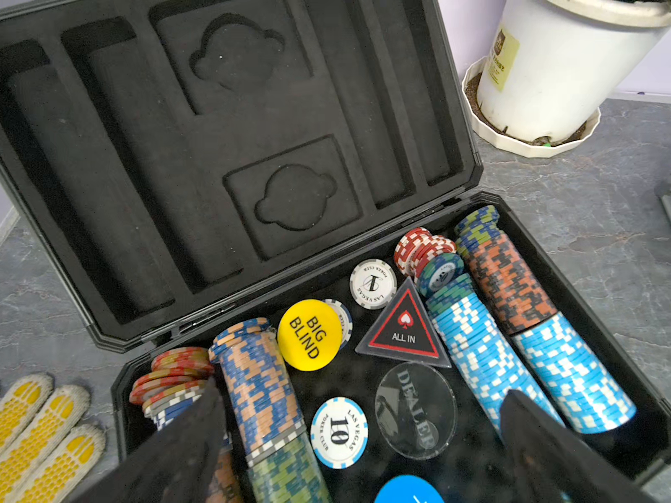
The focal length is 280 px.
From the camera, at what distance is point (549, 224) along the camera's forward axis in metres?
0.285

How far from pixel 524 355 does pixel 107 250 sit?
31.8cm

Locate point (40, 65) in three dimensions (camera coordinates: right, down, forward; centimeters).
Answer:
(-19.1, -11.4, 19.5)

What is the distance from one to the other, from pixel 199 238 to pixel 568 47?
35.1cm

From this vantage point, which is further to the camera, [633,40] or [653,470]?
[633,40]

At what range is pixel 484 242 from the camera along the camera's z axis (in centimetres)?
22.0

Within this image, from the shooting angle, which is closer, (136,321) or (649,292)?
(136,321)

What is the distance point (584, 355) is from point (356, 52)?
271mm

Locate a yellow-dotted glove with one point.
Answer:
(14, 435)

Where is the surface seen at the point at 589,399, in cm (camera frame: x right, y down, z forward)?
(16.5, 8.9, 17.2)

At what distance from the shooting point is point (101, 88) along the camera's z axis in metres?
0.201

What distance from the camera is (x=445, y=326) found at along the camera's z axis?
0.202 metres

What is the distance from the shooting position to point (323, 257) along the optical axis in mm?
231

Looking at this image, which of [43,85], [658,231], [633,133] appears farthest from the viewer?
[633,133]

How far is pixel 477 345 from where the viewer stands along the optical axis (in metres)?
0.187

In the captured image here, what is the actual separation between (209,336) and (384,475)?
154 mm

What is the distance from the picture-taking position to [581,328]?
8.01 inches

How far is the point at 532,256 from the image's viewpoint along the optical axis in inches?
8.89
